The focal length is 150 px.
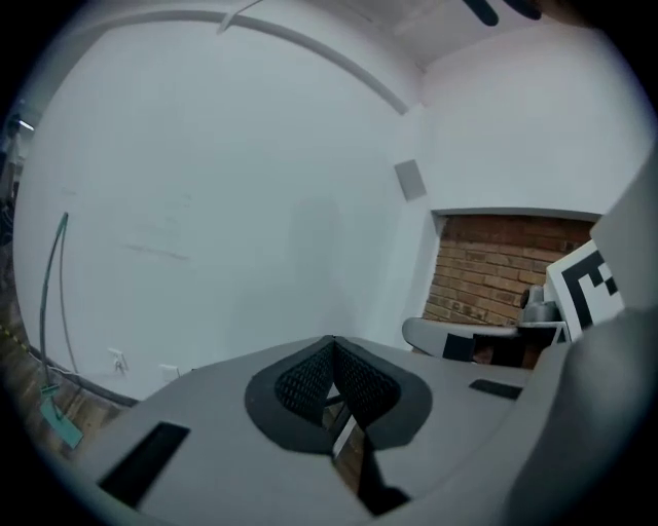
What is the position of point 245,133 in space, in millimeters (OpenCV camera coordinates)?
(-318, -484, 436)

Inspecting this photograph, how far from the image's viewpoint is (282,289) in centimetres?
60.5

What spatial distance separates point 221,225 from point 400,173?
3.099ft

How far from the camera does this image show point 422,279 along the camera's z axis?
831mm

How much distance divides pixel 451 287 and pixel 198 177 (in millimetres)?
1290

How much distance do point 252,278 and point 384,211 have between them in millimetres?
730

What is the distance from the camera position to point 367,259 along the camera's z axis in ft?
2.621

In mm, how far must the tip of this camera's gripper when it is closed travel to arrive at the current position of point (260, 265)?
520

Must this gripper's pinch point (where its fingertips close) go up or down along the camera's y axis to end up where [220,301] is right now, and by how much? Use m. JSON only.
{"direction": "down", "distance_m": 0.093}

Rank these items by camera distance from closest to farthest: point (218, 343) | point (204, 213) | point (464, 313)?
1. point (204, 213)
2. point (218, 343)
3. point (464, 313)

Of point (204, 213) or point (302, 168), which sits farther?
point (302, 168)

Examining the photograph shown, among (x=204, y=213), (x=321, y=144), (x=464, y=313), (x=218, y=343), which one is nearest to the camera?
(x=204, y=213)

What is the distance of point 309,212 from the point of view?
0.613 metres

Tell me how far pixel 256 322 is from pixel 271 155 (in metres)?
0.658

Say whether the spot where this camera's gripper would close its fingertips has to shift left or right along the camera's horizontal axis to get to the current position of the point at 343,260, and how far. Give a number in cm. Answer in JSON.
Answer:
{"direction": "right", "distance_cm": 5.6}

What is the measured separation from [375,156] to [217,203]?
2.592 feet

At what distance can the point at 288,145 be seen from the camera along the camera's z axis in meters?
0.521

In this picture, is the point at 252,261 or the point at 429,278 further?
the point at 429,278

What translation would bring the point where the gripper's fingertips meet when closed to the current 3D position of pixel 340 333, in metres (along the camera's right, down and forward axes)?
(0.048, 0.330, 0.679)

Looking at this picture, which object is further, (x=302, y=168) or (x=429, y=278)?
(x=429, y=278)

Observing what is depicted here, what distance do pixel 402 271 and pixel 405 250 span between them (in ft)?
0.417

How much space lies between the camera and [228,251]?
0.490 metres

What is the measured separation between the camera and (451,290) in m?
0.760

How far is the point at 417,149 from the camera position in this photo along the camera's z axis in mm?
699

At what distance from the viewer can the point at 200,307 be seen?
1.513ft

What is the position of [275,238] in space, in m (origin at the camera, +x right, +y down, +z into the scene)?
(-0.210, -0.089, 0.564)

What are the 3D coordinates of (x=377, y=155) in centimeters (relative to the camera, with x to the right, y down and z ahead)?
(26.1, -58.9, 73.7)
